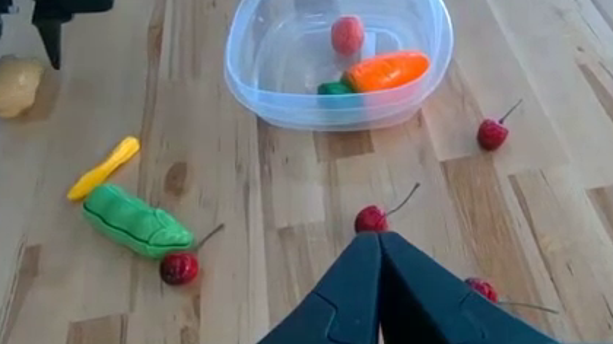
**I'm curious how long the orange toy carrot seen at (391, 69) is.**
68 millimeters

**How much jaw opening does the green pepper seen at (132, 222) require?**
31 millimeters

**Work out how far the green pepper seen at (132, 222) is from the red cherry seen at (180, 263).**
43 millimeters

